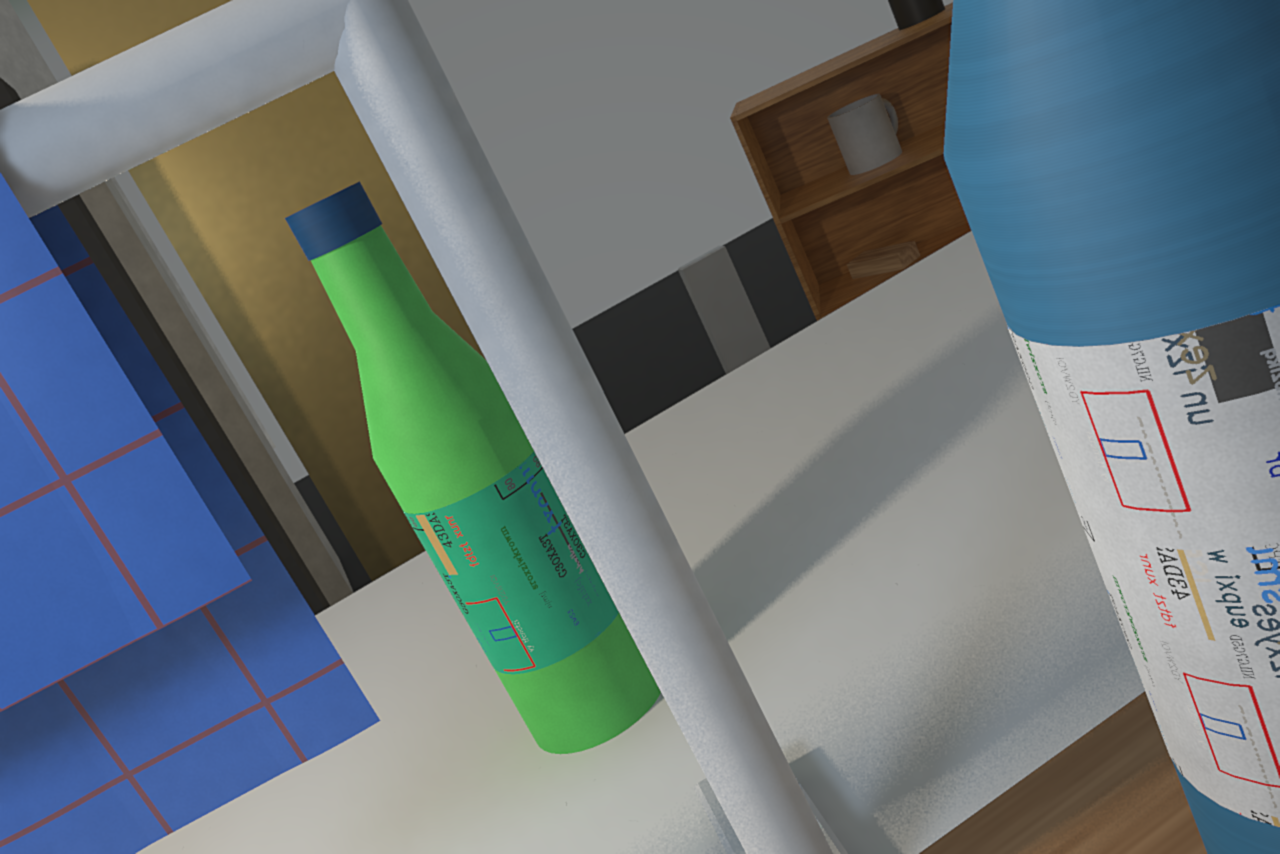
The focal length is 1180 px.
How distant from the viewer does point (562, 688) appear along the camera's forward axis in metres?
0.455

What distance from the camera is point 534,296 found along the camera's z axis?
0.254 meters

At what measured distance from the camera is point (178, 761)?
0.935 feet

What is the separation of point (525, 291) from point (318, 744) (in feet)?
0.415

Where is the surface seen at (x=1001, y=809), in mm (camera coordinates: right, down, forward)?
(102, 108, 332)

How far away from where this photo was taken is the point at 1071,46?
0.619 ft

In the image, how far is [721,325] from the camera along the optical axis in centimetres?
311.6

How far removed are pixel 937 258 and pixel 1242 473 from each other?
0.685 metres

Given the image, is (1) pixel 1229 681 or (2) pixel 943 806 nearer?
(1) pixel 1229 681

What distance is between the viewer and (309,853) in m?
0.488

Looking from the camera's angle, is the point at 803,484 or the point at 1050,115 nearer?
the point at 1050,115

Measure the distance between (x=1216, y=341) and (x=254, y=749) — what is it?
9.11 inches

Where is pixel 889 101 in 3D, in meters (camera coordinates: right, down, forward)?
(0.358, -0.467, 1.689)

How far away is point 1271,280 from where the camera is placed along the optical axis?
7.43 inches

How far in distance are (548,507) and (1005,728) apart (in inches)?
7.08

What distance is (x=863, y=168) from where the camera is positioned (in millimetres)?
1622

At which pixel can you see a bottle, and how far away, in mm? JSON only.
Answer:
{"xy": [477, 492], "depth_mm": 430}

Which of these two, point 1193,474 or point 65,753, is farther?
point 65,753
